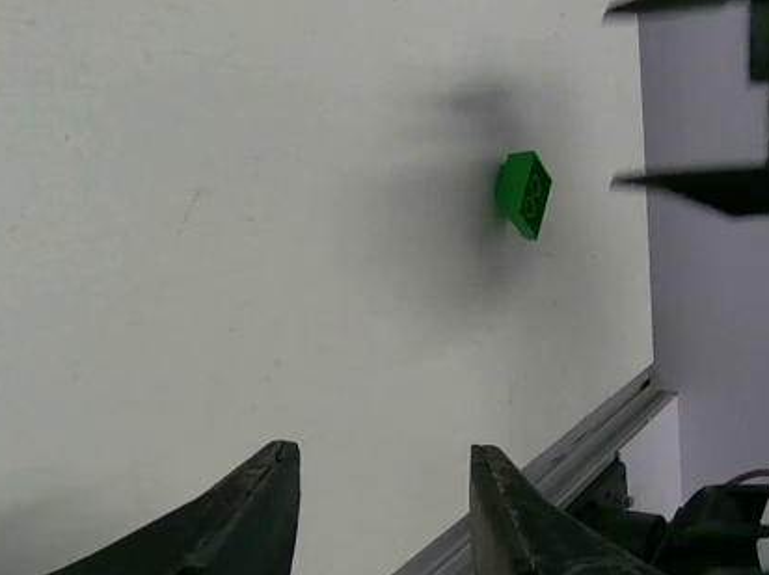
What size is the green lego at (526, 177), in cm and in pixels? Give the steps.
Physical size ≈ 4.9 cm
Endpoints: (514, 223), (533, 151)
Size in the image = sqrt((533 - 514)^2 + (223 - 151)^2) = 74 px
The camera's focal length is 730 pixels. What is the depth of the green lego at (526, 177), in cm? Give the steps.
Depth = focal length * physical size / size in the image = 730 * 4.9 / 74 = 48.3 cm
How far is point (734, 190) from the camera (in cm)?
33.5
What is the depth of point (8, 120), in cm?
22.4
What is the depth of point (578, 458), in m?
0.622
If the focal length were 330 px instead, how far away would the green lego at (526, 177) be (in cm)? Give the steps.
Depth = focal length * physical size / size in the image = 330 * 4.9 / 74 = 21.9 cm
